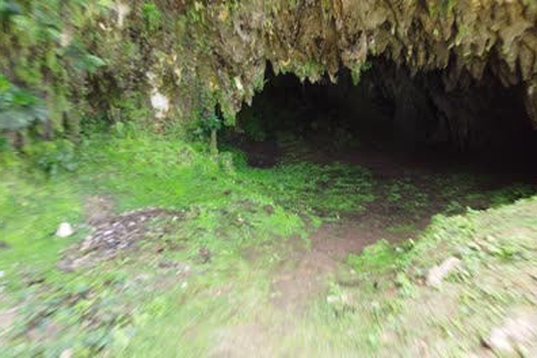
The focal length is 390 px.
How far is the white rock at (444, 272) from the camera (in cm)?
308.8
